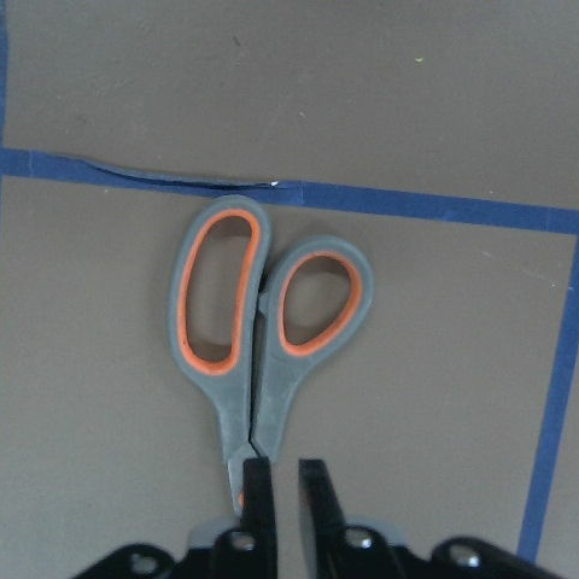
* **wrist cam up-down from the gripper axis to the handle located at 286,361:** up: 23mm
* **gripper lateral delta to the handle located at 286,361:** right: 5mm
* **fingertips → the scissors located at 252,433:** 70mm
